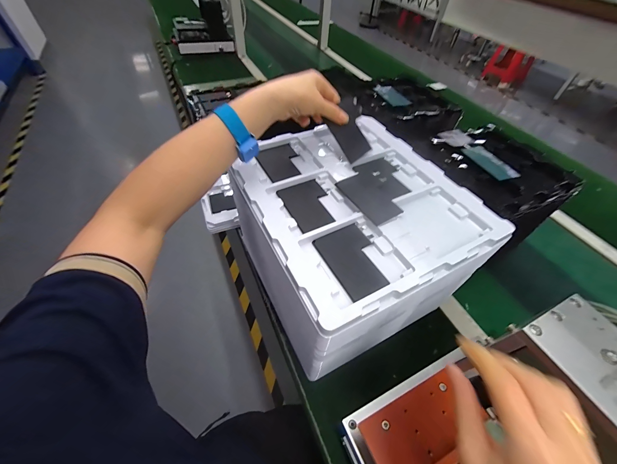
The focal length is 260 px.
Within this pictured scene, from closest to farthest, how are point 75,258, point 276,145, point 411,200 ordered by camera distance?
point 75,258 → point 411,200 → point 276,145

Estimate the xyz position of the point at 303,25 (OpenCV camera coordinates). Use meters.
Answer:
(-0.032, -1.383, 1.754)

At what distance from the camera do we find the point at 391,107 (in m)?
0.60

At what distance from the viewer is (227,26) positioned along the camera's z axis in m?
1.23

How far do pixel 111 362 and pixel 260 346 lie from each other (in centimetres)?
103.9

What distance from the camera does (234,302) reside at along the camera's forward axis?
1.20 m

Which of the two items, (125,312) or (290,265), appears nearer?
(125,312)

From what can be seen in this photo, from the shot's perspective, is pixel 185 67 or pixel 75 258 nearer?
pixel 75 258

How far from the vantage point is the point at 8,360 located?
0.530 feet

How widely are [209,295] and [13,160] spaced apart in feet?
6.27

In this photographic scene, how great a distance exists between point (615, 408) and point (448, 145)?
46.0 centimetres

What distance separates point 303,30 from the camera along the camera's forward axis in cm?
176.7

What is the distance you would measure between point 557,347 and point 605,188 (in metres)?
0.87

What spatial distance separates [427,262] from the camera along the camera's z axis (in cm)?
29.4

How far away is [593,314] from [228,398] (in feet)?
3.34

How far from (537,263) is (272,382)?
0.96 meters

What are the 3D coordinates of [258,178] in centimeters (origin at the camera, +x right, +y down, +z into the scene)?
(-7.1, -7.7, 37.5)

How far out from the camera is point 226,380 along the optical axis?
959mm

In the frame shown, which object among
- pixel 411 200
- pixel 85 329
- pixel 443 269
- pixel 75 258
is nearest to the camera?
pixel 85 329

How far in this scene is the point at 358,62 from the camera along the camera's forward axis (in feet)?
4.76

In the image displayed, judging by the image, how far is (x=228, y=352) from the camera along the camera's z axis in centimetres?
102.2

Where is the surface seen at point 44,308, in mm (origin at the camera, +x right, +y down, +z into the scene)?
(-192, 56, 190)

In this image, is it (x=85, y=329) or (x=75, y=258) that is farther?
(x=75, y=258)
